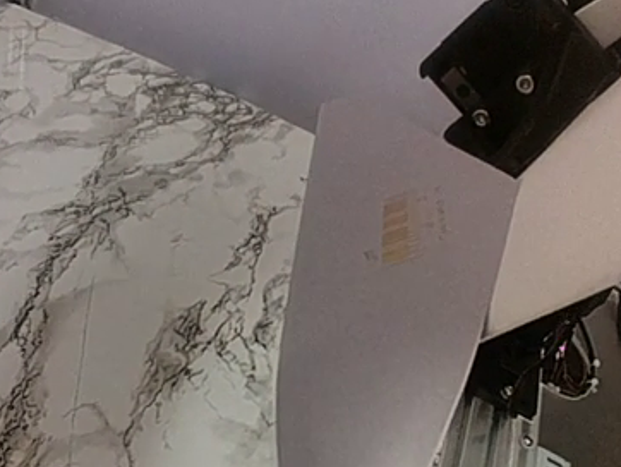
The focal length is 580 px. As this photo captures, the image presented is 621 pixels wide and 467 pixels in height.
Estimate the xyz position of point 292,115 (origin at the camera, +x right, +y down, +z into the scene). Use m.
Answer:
(-0.023, -0.151, 0.735)

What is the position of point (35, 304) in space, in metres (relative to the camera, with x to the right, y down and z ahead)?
(-0.197, 0.047, 0.380)

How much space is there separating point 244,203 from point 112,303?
0.567 feet

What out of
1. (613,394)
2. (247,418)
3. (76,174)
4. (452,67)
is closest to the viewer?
(452,67)

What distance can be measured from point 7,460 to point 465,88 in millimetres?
316

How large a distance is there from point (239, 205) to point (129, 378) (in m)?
0.21

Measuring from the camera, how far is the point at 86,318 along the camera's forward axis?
38.7 cm

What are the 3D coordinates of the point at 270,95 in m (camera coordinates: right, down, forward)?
(-0.051, -0.178, 0.732)

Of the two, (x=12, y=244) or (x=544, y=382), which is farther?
(x=544, y=382)

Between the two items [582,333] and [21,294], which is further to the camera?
[582,333]

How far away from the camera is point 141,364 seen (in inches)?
14.82

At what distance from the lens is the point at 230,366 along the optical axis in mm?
399

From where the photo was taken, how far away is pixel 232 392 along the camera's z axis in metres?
0.39

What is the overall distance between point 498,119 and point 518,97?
0.01m

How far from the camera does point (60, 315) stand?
0.38 meters

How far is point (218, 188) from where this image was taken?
0.54m

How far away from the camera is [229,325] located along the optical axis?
1.397 feet

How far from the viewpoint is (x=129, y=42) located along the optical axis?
753 mm

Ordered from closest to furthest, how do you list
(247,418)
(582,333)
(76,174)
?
(247,418), (76,174), (582,333)

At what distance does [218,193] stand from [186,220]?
0.177ft

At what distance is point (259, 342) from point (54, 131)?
0.30m

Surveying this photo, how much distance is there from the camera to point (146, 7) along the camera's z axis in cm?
71.8
